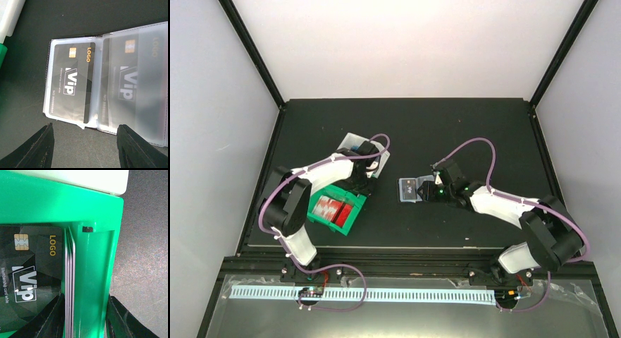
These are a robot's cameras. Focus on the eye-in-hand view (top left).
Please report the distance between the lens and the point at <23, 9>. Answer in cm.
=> 21.9cm.
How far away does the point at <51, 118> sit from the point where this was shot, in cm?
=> 16.6cm.
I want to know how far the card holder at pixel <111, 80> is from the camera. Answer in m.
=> 0.129m.
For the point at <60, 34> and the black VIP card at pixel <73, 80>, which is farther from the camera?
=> The point at <60, 34>.
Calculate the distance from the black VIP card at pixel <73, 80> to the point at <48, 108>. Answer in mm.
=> 49mm.
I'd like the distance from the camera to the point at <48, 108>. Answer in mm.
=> 167mm.
